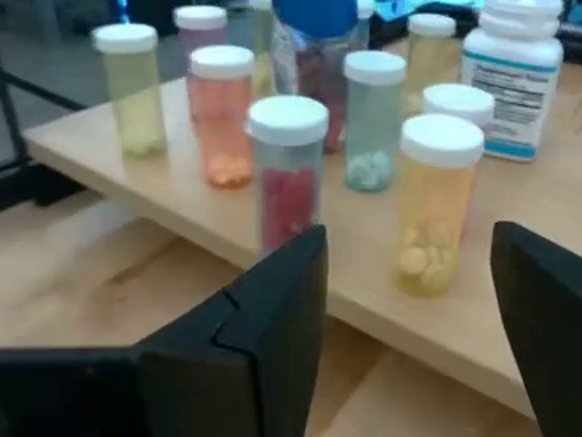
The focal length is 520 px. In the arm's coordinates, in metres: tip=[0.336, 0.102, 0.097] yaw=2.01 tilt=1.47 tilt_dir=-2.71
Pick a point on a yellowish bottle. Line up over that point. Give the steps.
Yellowish bottle: pixel (123, 40)
Where the gripper would land: below the picture
Error right in the picture ~ -0.120 m
Error up in the picture ~ 0.142 m
Picture right, in the arm's axes = (cos(yaw), sin(yaw)) = (cos(2.01), sin(2.01)) = (-0.425, 0.905)
Picture up, in the arm's axes = (-sin(yaw), cos(yaw)) = (-0.905, -0.425)
Move = error right * picture right + error up * picture up = -0.120 * (-0.425, 0.905) + 0.142 * (-0.905, -0.425) = (-0.078, -0.169) m
Target = tip + move = (0.336, 0.102) + (-0.078, -0.169) = (0.258, -0.067) m
Distance to move = sqrt((-0.078)**2 + (-0.169)**2) = 0.186 m
Lined up already (within 0.02 m)? 0.186 >= 0.02, so no
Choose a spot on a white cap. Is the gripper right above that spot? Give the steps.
White cap: pixel (443, 141)
Where the gripper would land: below the picture
Error right in the picture ~ 0.015 m
Error up in the picture ~ 0.057 m
Picture right, in the arm's axes = (cos(yaw), sin(yaw)) = (cos(2.01), sin(2.01)) = (-0.425, 0.905)
Picture up, in the arm's axes = (-sin(yaw), cos(yaw)) = (-0.905, -0.425)
Move = error right * picture right + error up * picture up = 0.015 * (-0.425, 0.905) + 0.057 * (-0.905, -0.425) = (-0.058, -0.011) m
Target = tip + move = (0.336, 0.102) + (-0.058, -0.011) = (0.278, 0.091) m
Distance to move = sqrt((-0.058)**2 + (-0.011)**2) = 0.059 m
Lined up (within 0.02 m)? 0.059 >= 0.02, so no
